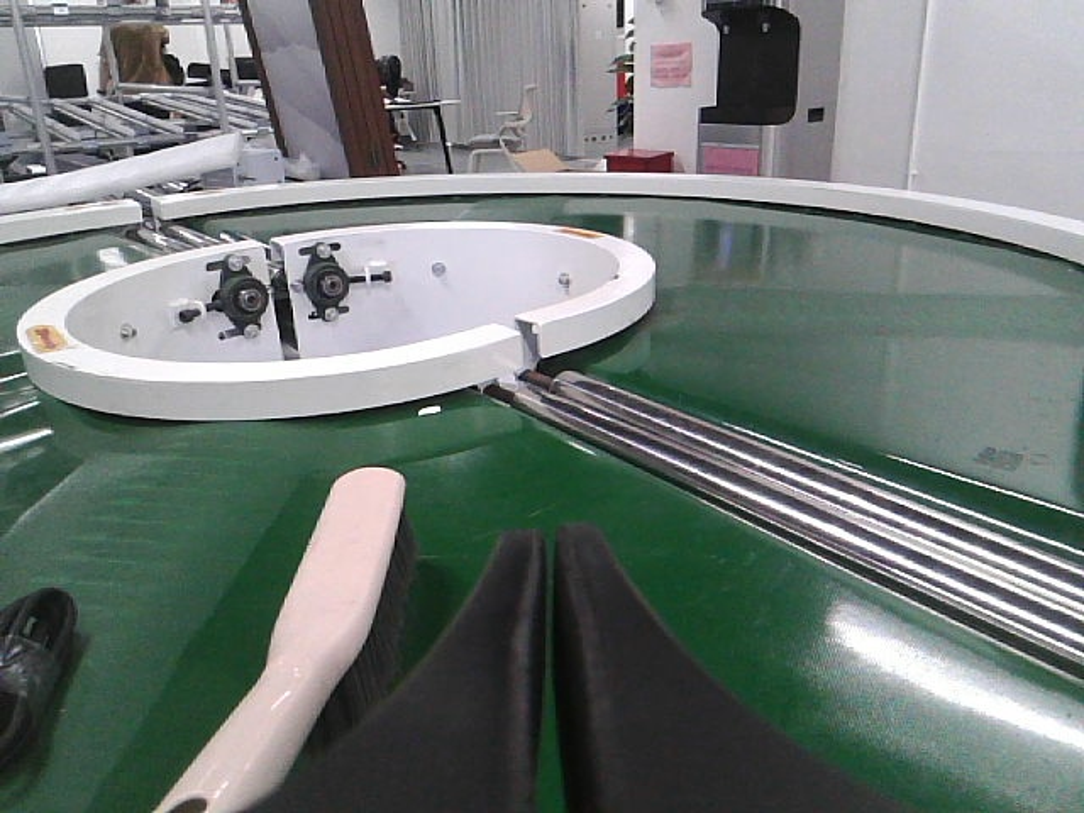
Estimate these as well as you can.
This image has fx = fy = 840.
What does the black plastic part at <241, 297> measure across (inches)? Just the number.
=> 2.3
